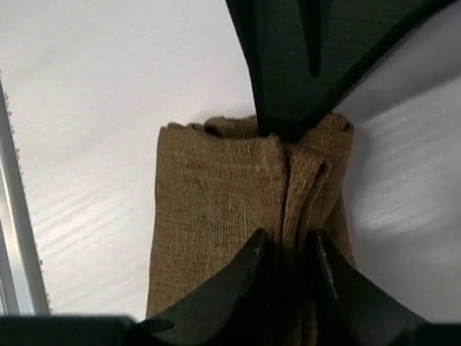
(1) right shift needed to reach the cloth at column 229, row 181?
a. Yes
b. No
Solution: b
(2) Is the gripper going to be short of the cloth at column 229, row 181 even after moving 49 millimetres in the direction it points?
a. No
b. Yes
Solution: a
